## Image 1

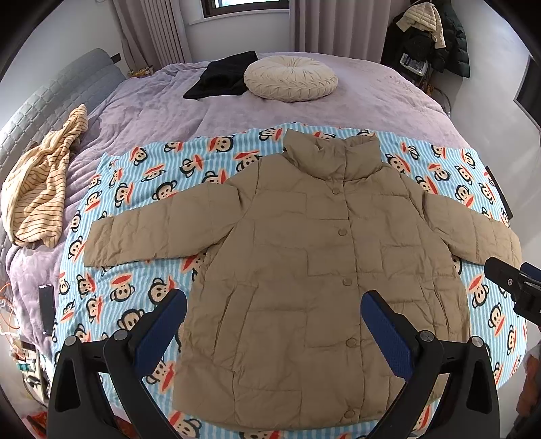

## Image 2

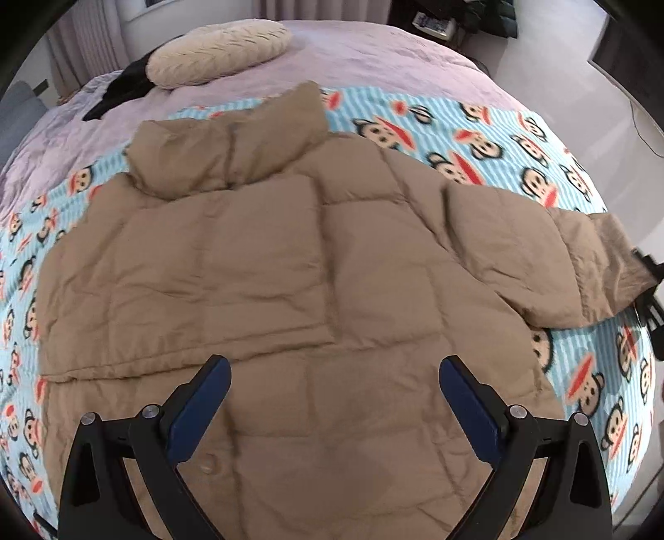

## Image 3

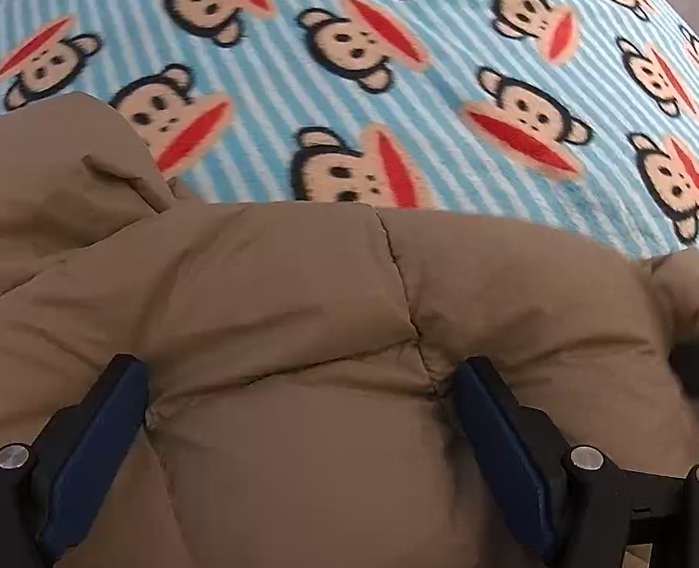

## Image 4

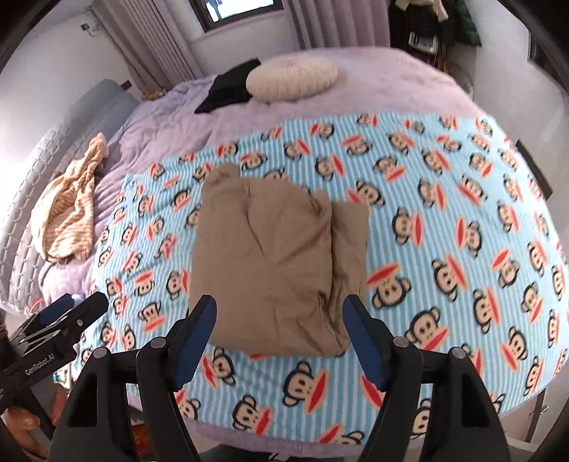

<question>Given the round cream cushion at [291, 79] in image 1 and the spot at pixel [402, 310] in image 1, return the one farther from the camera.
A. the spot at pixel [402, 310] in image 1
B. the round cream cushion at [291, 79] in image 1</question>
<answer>B</answer>
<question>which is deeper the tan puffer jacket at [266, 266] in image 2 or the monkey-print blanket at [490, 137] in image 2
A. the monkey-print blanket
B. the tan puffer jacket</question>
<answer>A</answer>
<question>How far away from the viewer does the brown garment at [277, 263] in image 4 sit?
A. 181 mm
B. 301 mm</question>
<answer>B</answer>
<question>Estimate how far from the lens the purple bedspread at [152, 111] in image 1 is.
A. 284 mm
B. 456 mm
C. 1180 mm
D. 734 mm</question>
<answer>D</answer>
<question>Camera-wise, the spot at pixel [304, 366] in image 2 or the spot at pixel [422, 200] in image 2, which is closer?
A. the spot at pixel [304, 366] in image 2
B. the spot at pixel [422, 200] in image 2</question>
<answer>A</answer>
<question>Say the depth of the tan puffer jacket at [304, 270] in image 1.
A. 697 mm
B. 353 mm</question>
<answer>B</answer>
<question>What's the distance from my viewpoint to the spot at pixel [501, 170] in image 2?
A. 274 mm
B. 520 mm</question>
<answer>A</answer>
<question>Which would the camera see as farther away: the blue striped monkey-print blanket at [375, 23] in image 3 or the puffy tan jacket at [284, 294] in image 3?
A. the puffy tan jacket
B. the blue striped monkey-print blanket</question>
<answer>B</answer>
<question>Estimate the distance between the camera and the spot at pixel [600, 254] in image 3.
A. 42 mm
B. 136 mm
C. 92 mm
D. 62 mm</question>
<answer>B</answer>
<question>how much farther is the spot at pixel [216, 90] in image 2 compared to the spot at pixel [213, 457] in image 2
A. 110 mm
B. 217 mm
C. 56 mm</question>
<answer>B</answer>
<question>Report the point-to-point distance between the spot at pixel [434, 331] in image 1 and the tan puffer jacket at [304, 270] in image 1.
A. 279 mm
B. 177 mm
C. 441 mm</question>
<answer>A</answer>
